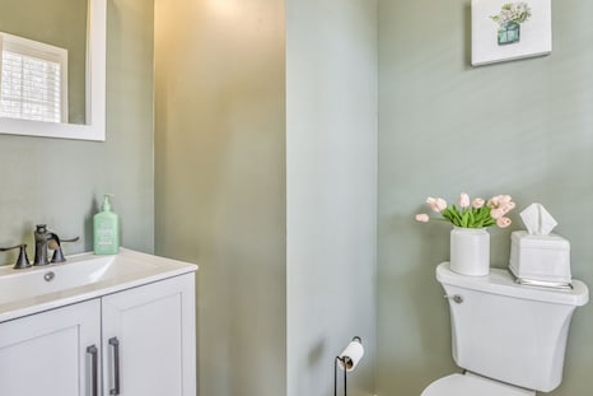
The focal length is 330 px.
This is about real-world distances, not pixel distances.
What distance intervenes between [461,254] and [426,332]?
497mm

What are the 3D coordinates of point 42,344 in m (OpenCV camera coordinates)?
(-0.61, 0.35, 0.77)

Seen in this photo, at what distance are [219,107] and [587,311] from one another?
5.24 feet

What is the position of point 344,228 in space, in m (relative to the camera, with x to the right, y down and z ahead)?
(0.20, 0.13, 1.47)

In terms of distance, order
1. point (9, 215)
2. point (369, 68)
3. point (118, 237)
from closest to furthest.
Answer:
1. point (9, 215)
2. point (118, 237)
3. point (369, 68)

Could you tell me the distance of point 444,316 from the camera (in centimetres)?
157

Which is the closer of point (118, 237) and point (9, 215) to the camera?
point (9, 215)

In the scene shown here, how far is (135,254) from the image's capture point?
1.32 m

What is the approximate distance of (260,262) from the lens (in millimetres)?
1208

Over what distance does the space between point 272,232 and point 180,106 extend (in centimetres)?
74

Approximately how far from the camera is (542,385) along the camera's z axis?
47.7 inches

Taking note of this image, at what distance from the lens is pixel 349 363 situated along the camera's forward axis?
1211mm

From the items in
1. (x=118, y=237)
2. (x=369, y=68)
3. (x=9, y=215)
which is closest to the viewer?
(x=9, y=215)

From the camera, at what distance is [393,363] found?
67.7 inches

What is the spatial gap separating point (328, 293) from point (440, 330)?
0.62 meters

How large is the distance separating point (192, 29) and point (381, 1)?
0.96 metres

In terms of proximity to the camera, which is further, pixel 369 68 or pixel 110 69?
pixel 369 68

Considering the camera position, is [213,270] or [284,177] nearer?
[284,177]

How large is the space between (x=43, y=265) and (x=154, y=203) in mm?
538

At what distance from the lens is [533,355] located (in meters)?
1.22

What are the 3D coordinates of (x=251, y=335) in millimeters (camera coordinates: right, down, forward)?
(-174, 514, 1236)

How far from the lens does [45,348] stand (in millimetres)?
769

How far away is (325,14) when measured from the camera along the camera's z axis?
4.34 ft
